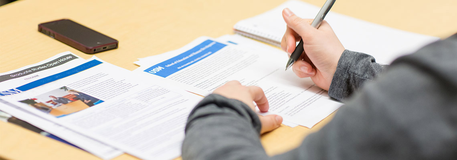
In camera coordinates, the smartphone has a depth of 81.0 cm.
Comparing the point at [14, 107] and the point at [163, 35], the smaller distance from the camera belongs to the point at [14, 107].
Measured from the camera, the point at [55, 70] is 72.0 cm away.
